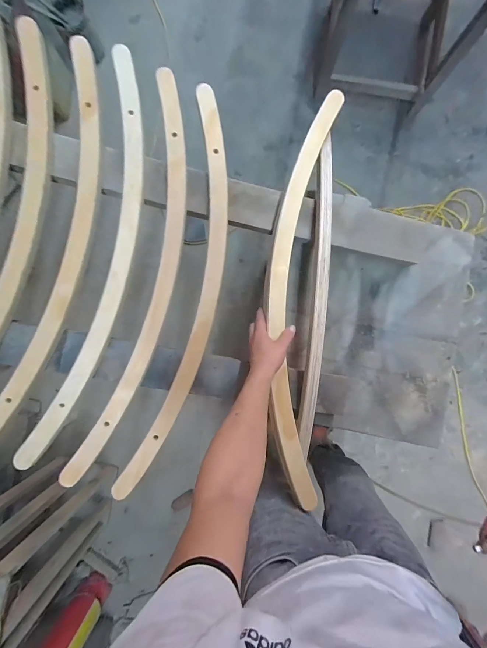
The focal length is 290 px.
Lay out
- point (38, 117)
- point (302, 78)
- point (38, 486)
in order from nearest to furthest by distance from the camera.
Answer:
point (38, 117), point (38, 486), point (302, 78)

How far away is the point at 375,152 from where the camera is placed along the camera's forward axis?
1329 millimetres

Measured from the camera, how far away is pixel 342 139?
4.147ft

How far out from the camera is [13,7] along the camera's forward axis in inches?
41.14

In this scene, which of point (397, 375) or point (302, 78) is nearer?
point (397, 375)

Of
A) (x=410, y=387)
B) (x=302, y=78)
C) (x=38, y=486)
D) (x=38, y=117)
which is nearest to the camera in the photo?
(x=38, y=117)

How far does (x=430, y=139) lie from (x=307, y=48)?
69.8cm

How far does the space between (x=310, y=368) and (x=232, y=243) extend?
809 millimetres

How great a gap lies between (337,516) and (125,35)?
1.958 metres

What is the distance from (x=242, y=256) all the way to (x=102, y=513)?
1271mm

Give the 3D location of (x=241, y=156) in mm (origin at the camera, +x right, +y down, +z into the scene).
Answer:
(-8, -778, 1346)

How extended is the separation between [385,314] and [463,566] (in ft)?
5.012

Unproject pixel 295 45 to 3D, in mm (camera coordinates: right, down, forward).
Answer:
(232, -1242, 1293)

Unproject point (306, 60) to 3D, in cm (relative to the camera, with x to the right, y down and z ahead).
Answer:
(29.0, -121.0, 133.1)

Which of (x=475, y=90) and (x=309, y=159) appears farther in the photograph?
(x=475, y=90)

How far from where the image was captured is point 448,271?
724 millimetres

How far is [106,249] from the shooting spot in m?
0.656

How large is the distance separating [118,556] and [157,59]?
2.155 m

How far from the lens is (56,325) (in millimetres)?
591

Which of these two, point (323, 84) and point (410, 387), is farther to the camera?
point (323, 84)

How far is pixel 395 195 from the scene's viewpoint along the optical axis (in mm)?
1312

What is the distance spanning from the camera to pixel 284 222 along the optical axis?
59.8cm

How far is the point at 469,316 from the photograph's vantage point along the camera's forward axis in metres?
1.310
